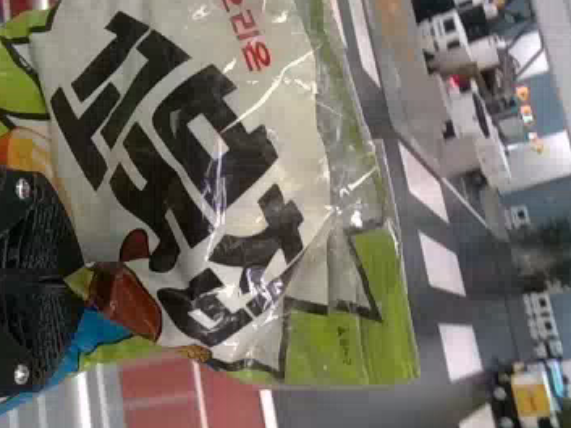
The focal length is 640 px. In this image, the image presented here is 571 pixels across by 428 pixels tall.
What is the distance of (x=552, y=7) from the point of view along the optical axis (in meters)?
0.35

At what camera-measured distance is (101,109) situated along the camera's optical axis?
183mm

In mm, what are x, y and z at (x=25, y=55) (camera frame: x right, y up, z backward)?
(-77, 47, -196)

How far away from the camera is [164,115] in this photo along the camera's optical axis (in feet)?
0.57

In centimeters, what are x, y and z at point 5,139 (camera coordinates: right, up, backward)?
(-8.1, 2.1, -19.0)

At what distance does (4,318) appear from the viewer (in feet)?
0.46

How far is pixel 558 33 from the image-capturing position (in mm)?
346

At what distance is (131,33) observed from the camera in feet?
0.59

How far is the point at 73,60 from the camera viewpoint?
0.618 ft

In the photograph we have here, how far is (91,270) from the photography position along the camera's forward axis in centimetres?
18.8

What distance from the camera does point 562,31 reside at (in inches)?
13.59
